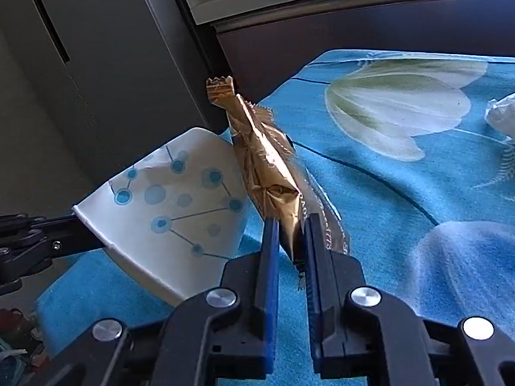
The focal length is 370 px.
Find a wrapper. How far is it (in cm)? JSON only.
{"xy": [283, 190], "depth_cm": 13.0}
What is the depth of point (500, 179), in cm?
20.4
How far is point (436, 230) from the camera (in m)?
0.192
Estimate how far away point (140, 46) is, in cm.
75.2
